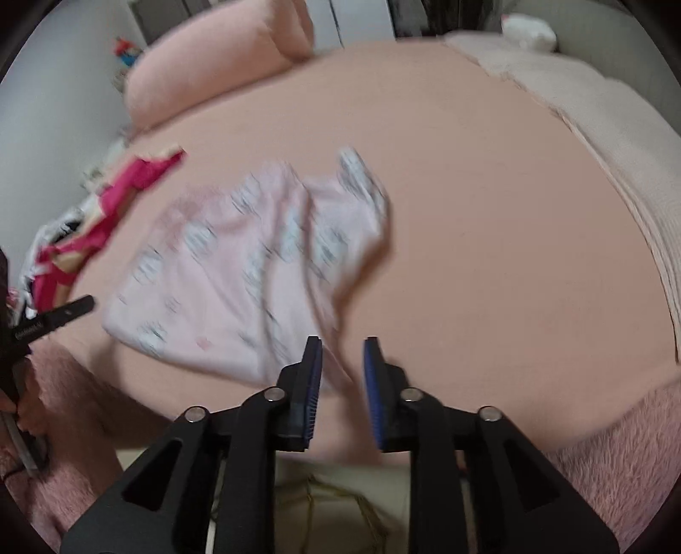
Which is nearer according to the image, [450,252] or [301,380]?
[301,380]

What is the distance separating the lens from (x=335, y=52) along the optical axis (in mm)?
832

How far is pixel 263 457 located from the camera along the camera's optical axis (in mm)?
52

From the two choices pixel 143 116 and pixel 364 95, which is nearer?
pixel 364 95

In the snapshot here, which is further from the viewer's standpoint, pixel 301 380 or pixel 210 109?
pixel 210 109

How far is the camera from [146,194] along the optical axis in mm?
443

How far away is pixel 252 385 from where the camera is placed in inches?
6.63

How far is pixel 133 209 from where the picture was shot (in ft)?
1.39

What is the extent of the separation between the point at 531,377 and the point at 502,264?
0.294 ft

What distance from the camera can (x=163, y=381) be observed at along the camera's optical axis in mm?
191

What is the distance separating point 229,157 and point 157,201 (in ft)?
0.55

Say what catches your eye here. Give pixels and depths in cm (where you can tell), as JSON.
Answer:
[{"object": "pink pillow", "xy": [213, 68], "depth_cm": 64.4}, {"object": "folded beige blanket", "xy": [617, 149]}, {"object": "fuzzy pink cover", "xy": [617, 448]}]

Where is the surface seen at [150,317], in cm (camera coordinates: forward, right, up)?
(20.1, -17.7, -3.6)

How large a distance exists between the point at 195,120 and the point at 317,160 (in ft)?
2.39

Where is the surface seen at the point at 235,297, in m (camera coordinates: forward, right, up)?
(0.187, -0.076, -0.014)

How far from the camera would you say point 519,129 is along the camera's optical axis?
0.27 m

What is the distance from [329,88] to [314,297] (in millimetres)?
547

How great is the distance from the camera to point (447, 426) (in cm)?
6.1
